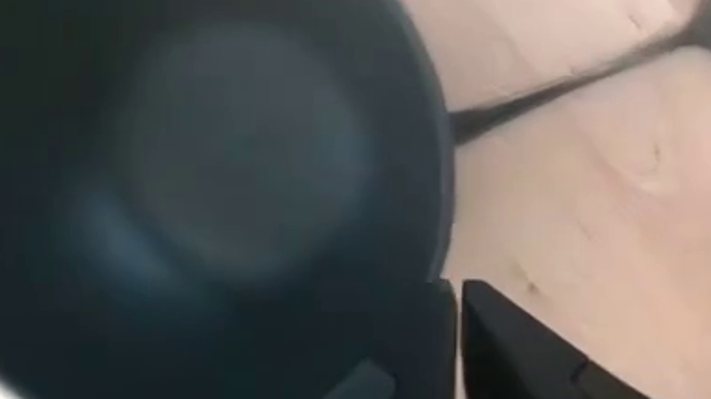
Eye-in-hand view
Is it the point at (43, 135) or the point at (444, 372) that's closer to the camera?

The point at (444, 372).

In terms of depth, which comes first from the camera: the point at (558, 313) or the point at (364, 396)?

The point at (364, 396).

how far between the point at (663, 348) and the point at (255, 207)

Roughly 5.8 inches.

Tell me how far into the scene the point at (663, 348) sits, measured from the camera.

Roughly 7.8 inches.

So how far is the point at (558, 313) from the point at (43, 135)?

Roughly 6.9 inches.

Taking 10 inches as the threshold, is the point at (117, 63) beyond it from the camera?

No.

